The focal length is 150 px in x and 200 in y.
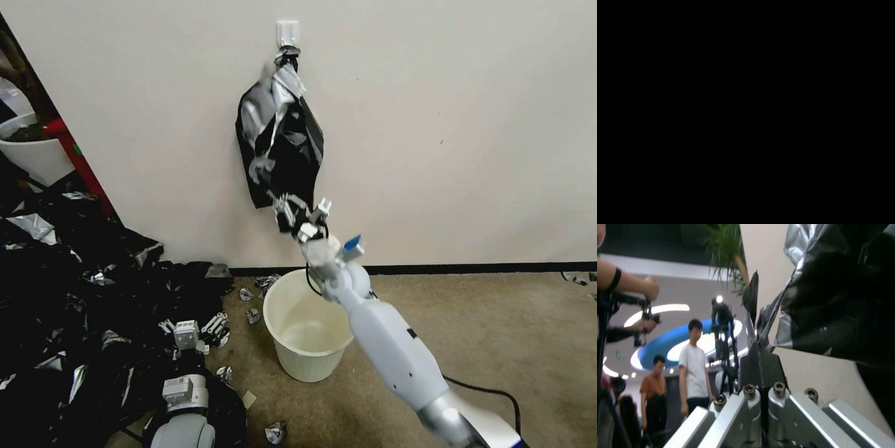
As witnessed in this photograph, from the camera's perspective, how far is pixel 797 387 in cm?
43.3

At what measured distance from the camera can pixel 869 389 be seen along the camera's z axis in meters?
0.249
